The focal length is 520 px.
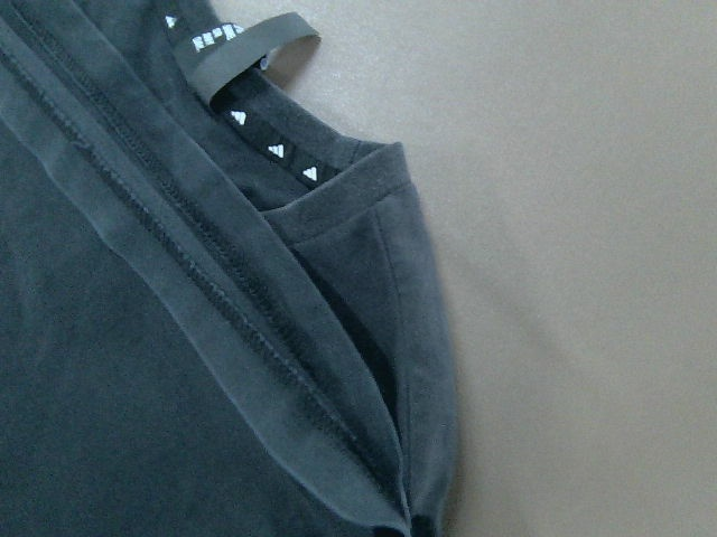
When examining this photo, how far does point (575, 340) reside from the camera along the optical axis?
0.181 meters

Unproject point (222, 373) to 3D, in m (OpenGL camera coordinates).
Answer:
(-0.049, -0.038, -0.186)

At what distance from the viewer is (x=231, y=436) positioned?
183mm

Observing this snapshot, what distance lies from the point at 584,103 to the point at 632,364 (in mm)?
98

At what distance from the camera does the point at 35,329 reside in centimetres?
20.0

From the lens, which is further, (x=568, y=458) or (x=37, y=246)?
(x=37, y=246)

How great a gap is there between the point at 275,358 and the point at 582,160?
0.440 ft

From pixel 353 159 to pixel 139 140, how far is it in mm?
88

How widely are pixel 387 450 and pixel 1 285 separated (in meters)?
0.164

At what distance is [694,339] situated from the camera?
0.578 ft

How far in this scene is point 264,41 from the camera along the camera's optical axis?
0.679 feet

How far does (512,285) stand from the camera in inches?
7.37

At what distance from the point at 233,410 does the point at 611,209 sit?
154 mm

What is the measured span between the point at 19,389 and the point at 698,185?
10.33 inches

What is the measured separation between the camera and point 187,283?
0.632ft

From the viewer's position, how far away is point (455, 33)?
0.208m

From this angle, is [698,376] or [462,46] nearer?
[698,376]

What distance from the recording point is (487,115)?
20.0cm

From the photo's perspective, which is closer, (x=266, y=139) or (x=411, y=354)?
(x=411, y=354)

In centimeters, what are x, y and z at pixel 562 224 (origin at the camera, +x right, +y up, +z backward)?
(7.4, 1.6, -18.9)

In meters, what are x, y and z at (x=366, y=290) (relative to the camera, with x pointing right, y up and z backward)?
(0.003, -0.008, -0.186)
